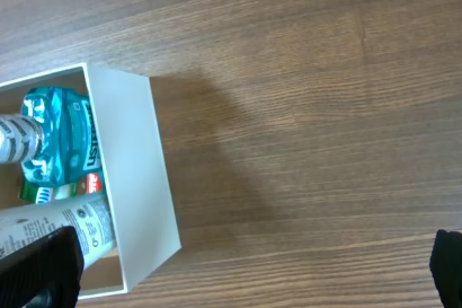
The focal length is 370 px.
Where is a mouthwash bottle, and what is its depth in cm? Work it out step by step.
Location: (42, 139)
Edges: (22, 108), (41, 185)
Apparent span = √((41 - 22)² + (185 - 108)²) = 79 px
Actual span ≈ 5.8 cm
Distance = focal length × actual span / apparent span = 370 × 5.8 / 79 = 27.2 cm
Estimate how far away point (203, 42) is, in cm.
38.4
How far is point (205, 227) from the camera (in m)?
0.38
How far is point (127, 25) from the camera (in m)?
0.40
